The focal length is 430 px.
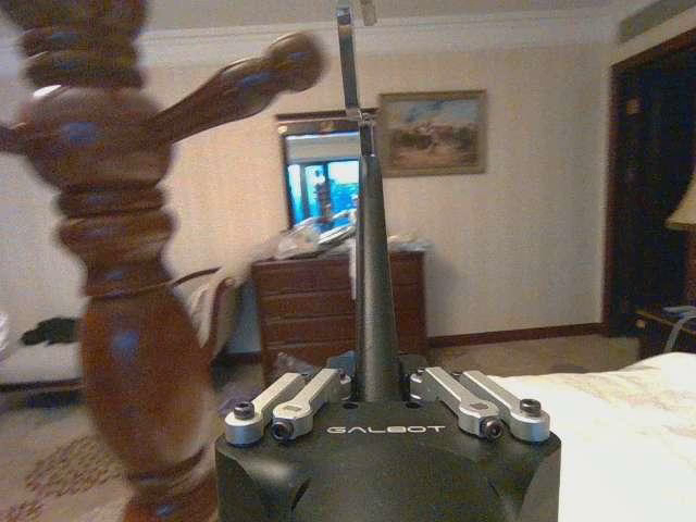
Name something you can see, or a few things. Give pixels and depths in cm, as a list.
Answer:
- brown wooden stand (121, 327): 27.4 cm

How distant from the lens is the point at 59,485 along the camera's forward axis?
2082 millimetres

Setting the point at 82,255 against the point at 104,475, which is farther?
the point at 104,475

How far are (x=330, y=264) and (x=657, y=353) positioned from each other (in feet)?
6.329

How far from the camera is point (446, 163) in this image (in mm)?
3314

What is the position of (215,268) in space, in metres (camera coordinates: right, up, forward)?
(-1.036, -0.006, 3.354)

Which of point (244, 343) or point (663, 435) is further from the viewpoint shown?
point (244, 343)

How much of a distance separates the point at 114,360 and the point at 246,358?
3.335 m

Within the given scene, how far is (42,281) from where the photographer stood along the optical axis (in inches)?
130.08

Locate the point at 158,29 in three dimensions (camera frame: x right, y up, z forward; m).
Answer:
(-1.339, 1.676, 2.994)

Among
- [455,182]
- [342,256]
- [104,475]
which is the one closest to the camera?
[104,475]

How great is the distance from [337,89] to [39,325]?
2.868 m

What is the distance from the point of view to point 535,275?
3514mm

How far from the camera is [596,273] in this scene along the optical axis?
11.605 ft

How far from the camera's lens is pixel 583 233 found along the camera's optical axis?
3473 mm

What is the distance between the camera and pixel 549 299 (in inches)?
139.97

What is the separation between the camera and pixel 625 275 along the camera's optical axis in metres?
3.349

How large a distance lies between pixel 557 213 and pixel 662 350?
153.8cm
